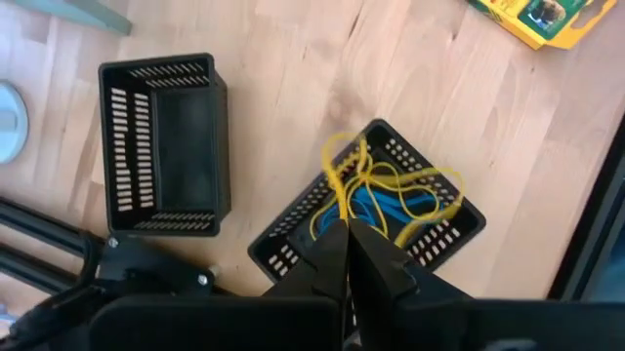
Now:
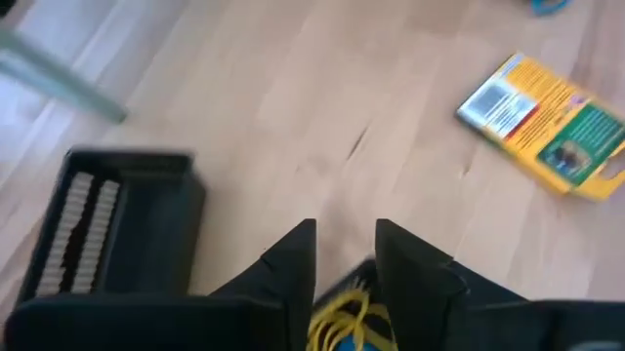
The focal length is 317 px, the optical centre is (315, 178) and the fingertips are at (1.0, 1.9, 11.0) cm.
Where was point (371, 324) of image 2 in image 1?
[378, 172]
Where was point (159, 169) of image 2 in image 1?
[183, 74]
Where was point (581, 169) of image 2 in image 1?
[558, 21]
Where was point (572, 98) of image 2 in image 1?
out of view
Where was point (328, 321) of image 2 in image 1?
[346, 175]
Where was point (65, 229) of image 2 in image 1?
[120, 139]
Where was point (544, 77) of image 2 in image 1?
out of view
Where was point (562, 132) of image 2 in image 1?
out of view
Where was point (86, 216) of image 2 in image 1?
[131, 127]
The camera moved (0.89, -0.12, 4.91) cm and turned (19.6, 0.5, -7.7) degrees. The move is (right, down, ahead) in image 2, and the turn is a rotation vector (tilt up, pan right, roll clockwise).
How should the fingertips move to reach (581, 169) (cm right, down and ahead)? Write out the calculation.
Match in image 1: (558, 21)
Lens distortion: small
Corrected for the turn = (558, 21) rotated by (-19.6, -0.5, 7.7) degrees = (544, 170)
Parallax in x = 544 - 581 = -37 px
Pixels from centre = 544 - 315 = 229 px
Depth = (focal length · move right - pixels from centre · move ahead) / parallax = (317 · 0.89 - 229 · 4.91) / (-37) = (282.13 - 1124.39) / (-37) = -842.26 / (-37) = 22.8 cm
Right of the camera ≈ 19.5 cm
Down from the camera ≈ -0.7 cm
From the fingertips = (right, down, depth) - fingertips = (19.5, -0.7, 22.8) - (1.0, 1.9, 11.0) = (18.5, -2.6, 11.8) cm
Is that point where the fingertips would close? no
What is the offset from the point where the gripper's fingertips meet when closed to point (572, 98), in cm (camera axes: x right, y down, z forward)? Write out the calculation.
Match in image 1: out of view, so can't triangulate
Depth ≈ 23.7 cm
Right of the camera ≈ 19.5 cm
Down from the camera ≈ -6.0 cm
From the fingertips = (right, down, depth) - fingertips = (19.5, -6.0, 23.7) - (1.0, 1.9, 11.0) = (18.5, -7.9, 12.7) cm
Is that point where the fingertips would close? no
